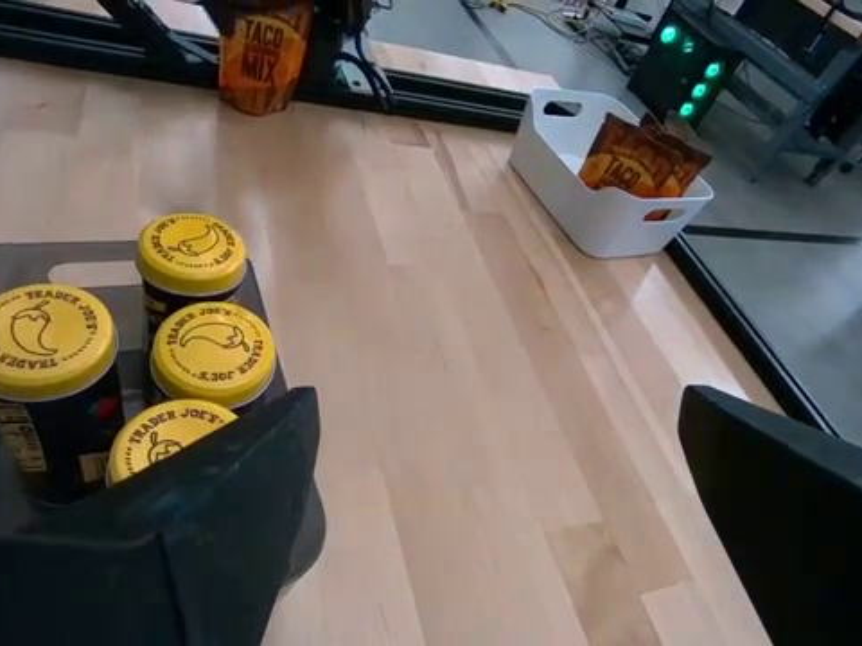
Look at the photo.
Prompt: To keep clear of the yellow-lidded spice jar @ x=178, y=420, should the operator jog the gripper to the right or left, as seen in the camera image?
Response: Right.

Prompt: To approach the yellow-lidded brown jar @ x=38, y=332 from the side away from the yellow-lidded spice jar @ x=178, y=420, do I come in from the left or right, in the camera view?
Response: Left.

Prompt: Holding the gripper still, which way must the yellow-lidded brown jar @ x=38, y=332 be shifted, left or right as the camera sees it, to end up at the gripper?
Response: Right.

